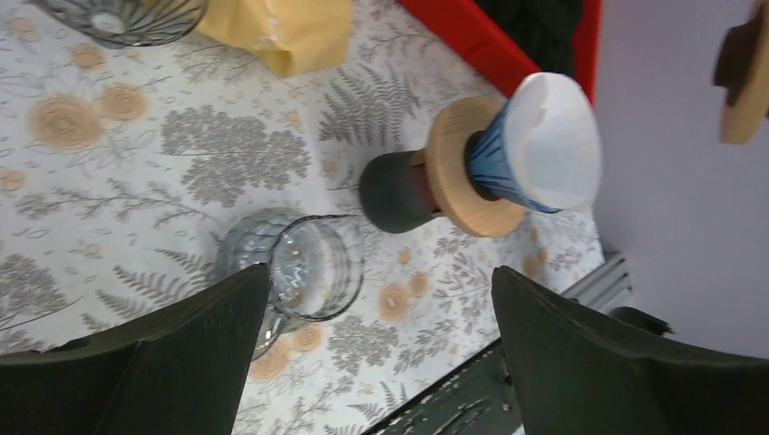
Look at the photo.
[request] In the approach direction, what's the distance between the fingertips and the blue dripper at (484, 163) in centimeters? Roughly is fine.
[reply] 14cm
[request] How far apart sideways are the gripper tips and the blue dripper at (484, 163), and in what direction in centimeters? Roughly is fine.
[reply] 8cm right
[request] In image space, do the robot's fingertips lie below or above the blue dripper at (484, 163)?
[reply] below
